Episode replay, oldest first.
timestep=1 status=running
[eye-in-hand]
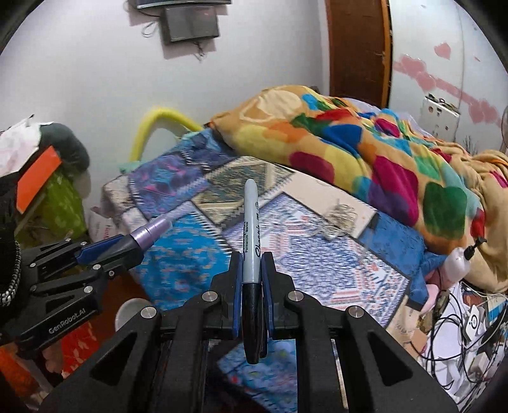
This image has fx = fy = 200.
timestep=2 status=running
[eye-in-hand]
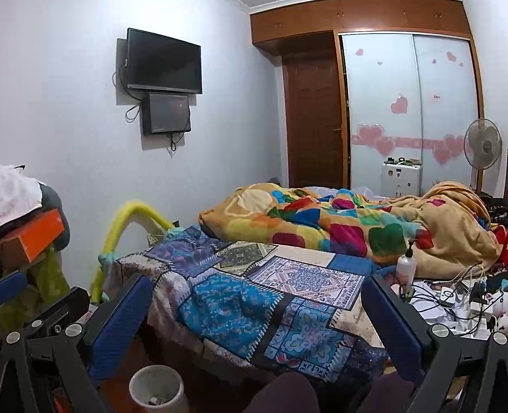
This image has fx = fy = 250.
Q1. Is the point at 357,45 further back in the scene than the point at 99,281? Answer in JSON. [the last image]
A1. {"answer": true}

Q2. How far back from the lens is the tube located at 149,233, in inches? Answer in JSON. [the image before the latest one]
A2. {"answer_in": 6.6}

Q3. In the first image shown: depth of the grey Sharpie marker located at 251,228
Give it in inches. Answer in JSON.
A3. {"answer_in": 5.0}

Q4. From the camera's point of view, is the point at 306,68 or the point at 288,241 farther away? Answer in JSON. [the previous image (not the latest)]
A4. {"answer": "point at 306,68"}

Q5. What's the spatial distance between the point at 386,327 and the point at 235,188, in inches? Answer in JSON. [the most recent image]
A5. {"answer_in": 97.4}

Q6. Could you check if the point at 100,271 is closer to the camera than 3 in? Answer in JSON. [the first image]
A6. {"answer": false}

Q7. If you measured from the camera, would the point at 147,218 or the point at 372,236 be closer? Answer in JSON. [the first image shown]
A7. {"answer": "point at 372,236"}

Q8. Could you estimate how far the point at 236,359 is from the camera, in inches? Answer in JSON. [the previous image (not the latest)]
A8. {"answer_in": 10.1}

